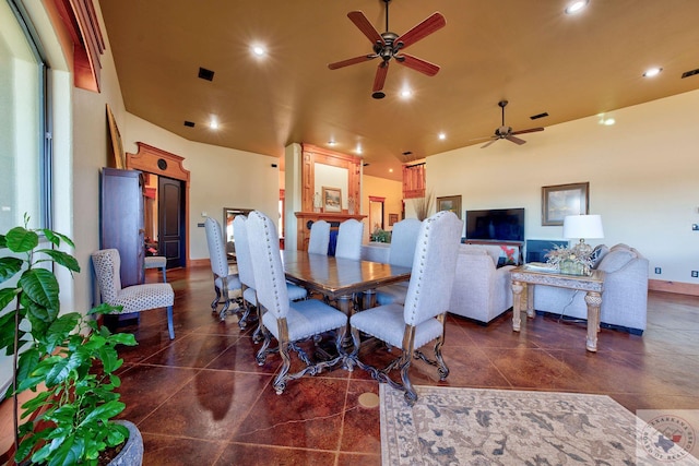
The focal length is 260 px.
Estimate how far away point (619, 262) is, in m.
2.65
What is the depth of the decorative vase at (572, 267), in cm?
250.6
